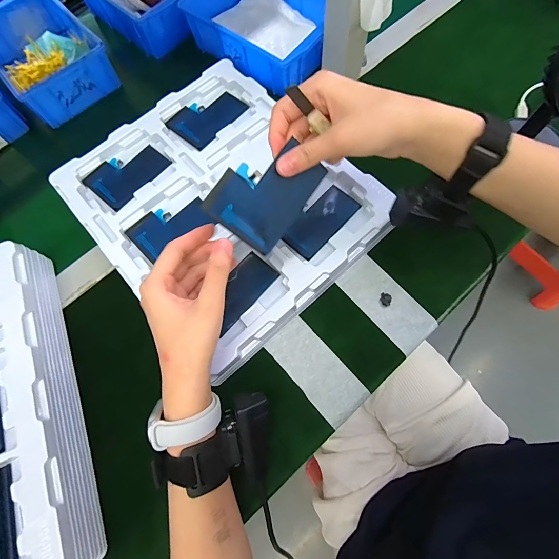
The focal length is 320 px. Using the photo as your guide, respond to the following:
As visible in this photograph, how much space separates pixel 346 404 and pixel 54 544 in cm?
27.1

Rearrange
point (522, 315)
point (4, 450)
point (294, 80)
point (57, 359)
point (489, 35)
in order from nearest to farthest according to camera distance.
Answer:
point (4, 450)
point (57, 359)
point (294, 80)
point (489, 35)
point (522, 315)

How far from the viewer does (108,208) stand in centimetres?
38.1

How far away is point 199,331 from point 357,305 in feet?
0.611

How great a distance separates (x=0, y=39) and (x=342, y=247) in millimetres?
623

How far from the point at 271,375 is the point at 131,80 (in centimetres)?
60.7

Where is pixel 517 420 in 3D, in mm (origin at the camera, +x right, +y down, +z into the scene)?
(774, 458, 1043)

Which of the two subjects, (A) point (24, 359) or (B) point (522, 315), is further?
(B) point (522, 315)

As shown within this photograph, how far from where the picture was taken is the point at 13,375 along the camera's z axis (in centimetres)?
30.6

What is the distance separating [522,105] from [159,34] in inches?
20.11

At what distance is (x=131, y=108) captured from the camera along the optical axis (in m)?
0.543

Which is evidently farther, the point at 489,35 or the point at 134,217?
the point at 489,35

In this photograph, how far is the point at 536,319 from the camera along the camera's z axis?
104.7cm

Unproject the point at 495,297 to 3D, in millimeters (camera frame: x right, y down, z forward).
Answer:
(745, 63, 1106)

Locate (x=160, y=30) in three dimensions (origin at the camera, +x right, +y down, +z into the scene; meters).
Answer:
(-0.176, -0.369, 0.475)

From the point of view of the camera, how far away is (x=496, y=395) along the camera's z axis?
3.572 ft

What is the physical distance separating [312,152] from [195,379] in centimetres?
19.4

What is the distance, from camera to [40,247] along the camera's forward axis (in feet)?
1.701

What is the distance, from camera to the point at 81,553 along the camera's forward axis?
273 millimetres

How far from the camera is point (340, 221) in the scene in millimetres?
358

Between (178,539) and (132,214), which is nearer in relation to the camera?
(178,539)

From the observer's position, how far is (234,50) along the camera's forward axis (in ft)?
1.472

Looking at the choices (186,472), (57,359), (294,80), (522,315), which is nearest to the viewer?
(186,472)
